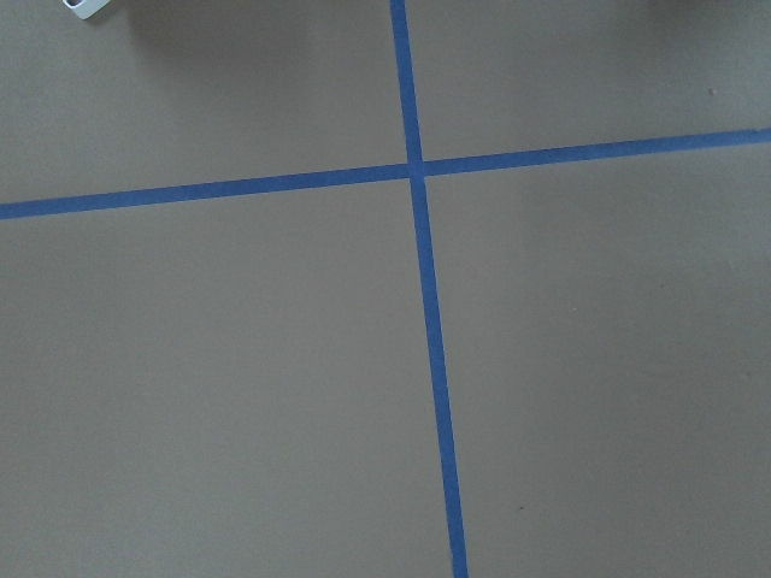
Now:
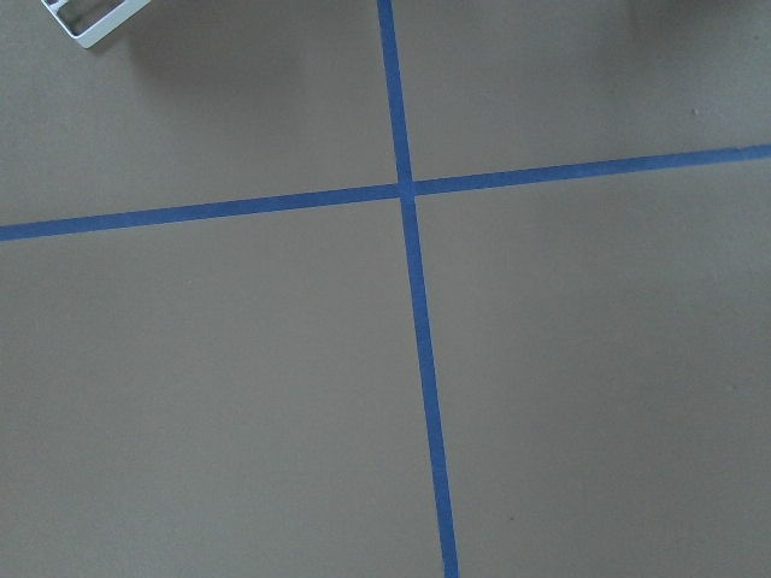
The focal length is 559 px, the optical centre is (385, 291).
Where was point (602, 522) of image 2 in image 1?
[613, 510]
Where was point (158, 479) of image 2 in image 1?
[160, 466]
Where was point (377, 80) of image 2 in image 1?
[387, 55]
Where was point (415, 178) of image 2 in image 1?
[425, 158]
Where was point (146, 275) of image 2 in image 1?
[147, 256]
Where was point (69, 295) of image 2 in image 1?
[67, 277]
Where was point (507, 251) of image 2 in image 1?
[520, 234]
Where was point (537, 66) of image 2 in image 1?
[553, 43]
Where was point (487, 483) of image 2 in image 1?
[496, 471]
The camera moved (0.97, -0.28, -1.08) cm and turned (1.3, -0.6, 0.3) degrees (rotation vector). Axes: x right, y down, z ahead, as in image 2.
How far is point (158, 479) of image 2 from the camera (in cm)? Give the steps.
Same point in image 1: (160, 466)
Lens distortion: small
Corrected for the turn = (160, 466) rotated by (-1.3, 0.6, -0.3) degrees = (166, 480)
Shift in x = 166 - 158 = 8 px, too small to triangulate
Depth by eye ~ 38.8 cm
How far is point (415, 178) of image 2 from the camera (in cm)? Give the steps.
Same point in image 1: (425, 158)
Lens distortion: small
Corrected for the turn = (425, 158) rotated by (-1.3, 0.6, -0.3) degrees = (430, 171)
Shift in x = 430 - 415 = 15 px
Pixels from centre = 430 - 385 = 45 px
Depth = (focal length * move right - pixels from centre * move ahead) / shift = (559 * 0.97 - 45 * (-1.08)) / 15 = (542.23 - (-48.6)) / 15 = 590.83 / 15 = 39.4 cm
